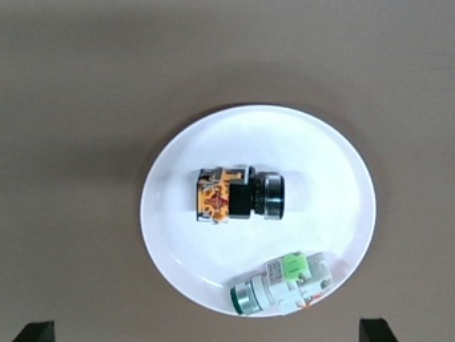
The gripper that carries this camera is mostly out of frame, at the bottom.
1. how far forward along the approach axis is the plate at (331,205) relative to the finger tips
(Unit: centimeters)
25.3 cm
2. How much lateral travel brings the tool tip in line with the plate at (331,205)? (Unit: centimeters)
right by 8.7 cm
